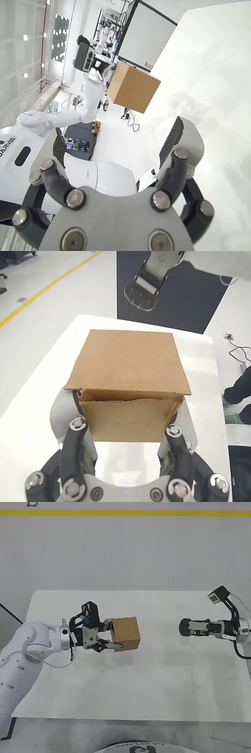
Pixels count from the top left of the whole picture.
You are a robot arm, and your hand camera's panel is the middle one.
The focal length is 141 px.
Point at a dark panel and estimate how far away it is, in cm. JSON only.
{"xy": [167, 297], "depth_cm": 98.0}
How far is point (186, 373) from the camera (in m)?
0.47
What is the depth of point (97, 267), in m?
2.76
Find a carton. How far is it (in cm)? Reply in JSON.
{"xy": [128, 362], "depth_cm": 10.9}
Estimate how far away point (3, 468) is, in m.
0.30
